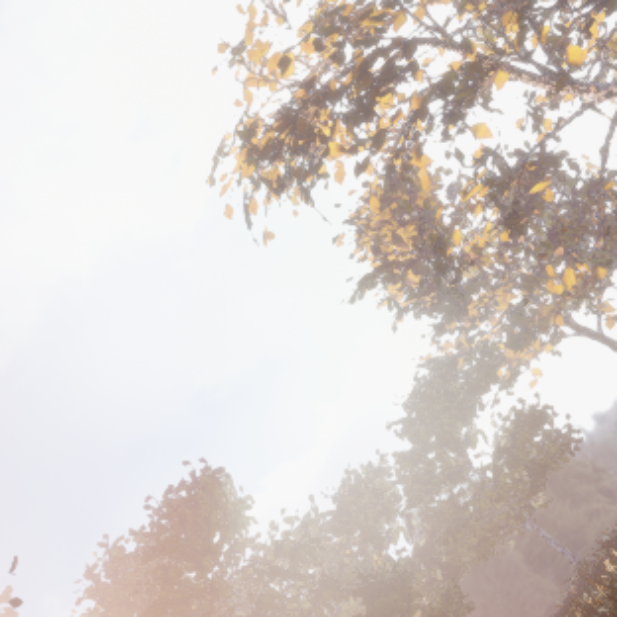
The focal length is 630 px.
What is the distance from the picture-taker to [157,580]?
49.7 meters

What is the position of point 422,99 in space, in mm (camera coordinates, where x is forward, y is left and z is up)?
(30044, -5058, 9829)

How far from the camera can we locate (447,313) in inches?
1893

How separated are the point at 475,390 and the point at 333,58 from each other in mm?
31113

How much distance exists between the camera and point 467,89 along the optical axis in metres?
28.9

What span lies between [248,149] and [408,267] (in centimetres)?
3385

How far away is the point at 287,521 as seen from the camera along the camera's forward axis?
55.3 meters

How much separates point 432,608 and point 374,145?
81.8 feet

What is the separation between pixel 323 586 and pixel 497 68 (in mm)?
36959

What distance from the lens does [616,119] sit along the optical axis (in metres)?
31.9

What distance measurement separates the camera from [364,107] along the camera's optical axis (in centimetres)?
2691

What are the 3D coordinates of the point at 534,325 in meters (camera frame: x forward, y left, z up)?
(51.18, -16.79, -1.06)

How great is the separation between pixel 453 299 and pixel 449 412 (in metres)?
12.1

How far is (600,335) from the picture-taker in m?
54.8

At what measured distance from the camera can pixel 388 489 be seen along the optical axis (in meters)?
61.8

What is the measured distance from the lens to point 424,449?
5571cm

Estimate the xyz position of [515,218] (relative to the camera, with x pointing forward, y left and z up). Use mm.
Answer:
(34318, -10381, 4806)
